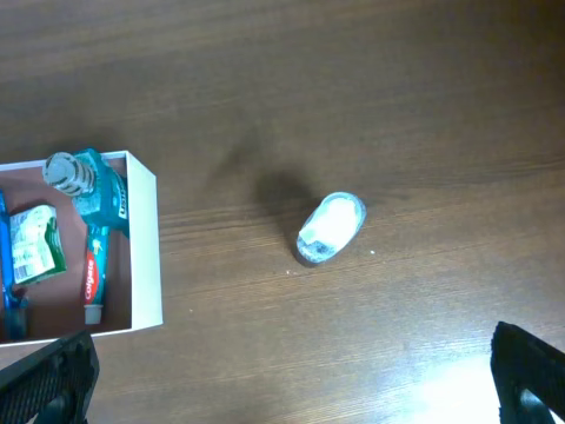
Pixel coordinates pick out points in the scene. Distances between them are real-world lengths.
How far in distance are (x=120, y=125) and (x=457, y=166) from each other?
0.46 m

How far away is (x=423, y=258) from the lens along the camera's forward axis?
0.48 m

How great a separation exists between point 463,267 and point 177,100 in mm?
437

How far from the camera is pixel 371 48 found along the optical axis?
543 millimetres

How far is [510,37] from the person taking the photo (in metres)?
0.55

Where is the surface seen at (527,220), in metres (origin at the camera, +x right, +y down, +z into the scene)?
(0.313, 0.011, 0.486)

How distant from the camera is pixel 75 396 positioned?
80mm

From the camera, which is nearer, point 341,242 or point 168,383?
point 341,242

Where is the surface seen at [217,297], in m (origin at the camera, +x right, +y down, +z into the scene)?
(-0.081, 0.105, 0.470)

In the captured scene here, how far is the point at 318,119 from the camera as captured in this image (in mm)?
520

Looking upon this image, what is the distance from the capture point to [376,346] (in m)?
0.46

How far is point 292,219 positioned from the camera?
49.0cm

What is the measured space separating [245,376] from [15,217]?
1.124ft

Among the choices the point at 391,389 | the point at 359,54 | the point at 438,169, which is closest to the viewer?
the point at 391,389

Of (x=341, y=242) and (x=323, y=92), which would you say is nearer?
(x=341, y=242)

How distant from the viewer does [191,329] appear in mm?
462

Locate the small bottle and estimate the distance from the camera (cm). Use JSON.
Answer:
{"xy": [328, 227], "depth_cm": 33.1}

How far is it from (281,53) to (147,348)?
431 mm
